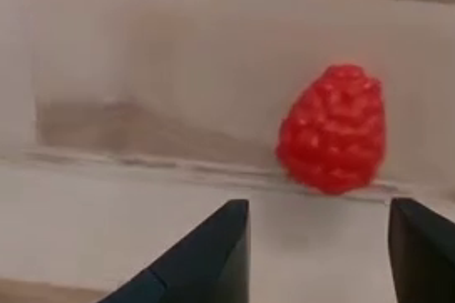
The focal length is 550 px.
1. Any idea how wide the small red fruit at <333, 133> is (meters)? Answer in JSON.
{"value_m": 0.022}
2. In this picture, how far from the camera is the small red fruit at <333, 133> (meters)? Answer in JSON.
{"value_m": 0.114}
